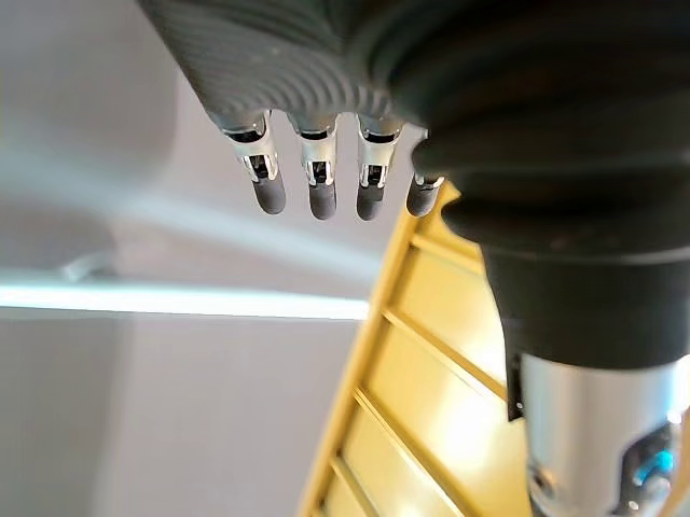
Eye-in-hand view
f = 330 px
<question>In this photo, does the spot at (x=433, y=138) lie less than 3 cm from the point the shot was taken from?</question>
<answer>No</answer>
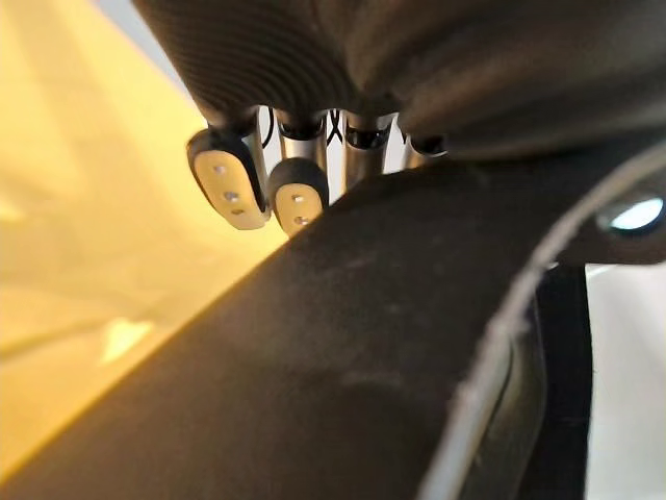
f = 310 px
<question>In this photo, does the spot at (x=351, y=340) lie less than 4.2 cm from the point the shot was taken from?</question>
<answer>No</answer>
